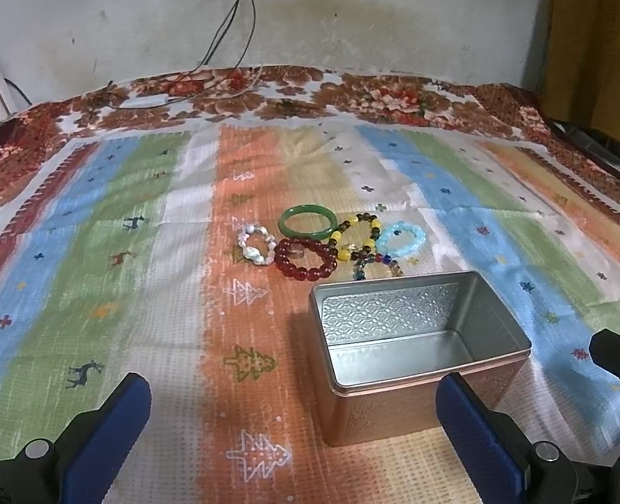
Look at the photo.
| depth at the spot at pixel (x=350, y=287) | 256mm |
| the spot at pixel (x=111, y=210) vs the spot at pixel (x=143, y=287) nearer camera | the spot at pixel (x=143, y=287) |
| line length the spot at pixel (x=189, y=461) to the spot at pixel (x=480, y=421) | 189mm |
